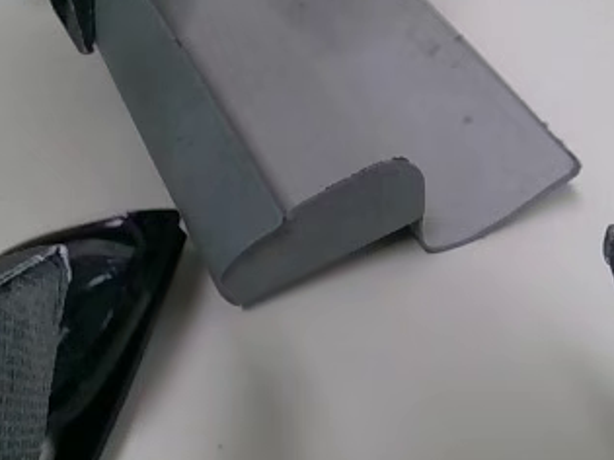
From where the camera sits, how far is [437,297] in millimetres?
208

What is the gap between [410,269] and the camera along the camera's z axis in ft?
0.700

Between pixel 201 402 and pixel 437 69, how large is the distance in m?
0.132

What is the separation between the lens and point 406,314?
0.203 m

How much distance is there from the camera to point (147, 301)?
18.4 cm

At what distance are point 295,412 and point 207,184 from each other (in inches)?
2.26

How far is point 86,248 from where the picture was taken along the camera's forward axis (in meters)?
0.186

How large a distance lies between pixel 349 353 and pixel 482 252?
0.173 feet

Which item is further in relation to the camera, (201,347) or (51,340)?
(201,347)

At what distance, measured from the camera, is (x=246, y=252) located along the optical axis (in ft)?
0.577

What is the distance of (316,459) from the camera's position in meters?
0.173

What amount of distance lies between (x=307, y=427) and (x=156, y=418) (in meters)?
0.034

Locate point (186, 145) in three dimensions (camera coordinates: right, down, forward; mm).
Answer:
(-30, -21, 189)

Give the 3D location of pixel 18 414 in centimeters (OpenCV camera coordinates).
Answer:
(-3.1, 2.0, 8.0)

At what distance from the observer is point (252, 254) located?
0.584ft

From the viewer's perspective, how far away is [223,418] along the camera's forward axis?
17.6cm

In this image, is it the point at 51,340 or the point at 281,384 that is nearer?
the point at 51,340

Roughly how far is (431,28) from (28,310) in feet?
0.657

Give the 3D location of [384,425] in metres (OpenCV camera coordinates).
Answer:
(0.018, 0.045, 0.180)
